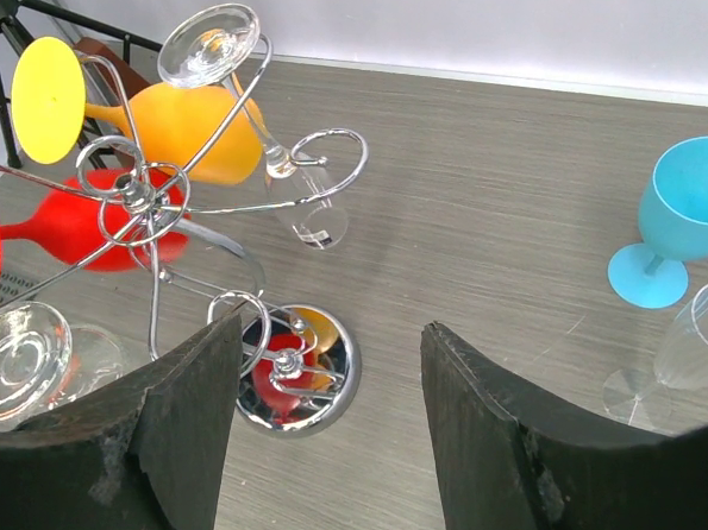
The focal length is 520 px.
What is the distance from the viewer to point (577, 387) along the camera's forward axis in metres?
0.506

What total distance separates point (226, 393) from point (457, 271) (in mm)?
481

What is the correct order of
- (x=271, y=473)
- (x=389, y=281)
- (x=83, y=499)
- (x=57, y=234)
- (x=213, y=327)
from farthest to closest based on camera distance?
(x=389, y=281) → (x=271, y=473) → (x=57, y=234) → (x=213, y=327) → (x=83, y=499)

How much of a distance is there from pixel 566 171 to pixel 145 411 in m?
0.629

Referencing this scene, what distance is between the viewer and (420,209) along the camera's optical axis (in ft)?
2.077

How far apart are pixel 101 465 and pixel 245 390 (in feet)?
1.658

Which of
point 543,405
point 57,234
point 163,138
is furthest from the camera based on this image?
point 163,138

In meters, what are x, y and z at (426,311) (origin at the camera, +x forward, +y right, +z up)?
(0.570, 0.079, -0.052)

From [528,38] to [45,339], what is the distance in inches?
25.60

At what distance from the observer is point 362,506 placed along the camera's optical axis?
489 mm

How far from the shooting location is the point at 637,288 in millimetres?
538

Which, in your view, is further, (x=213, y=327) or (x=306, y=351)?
(x=306, y=351)

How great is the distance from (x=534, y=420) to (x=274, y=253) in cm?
57.9

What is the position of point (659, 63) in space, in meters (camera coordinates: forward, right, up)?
(0.631, 0.369, 0.244)

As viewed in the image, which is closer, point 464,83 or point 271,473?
point 271,473

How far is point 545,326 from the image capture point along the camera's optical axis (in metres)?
0.540

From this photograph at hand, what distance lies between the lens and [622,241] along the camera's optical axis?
0.569 metres

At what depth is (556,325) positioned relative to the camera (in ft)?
1.768

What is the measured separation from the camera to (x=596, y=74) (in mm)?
671

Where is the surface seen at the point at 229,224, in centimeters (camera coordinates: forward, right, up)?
(67.6, -16.5, 5.4)

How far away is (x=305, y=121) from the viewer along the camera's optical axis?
2.418 ft

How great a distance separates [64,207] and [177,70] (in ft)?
0.388
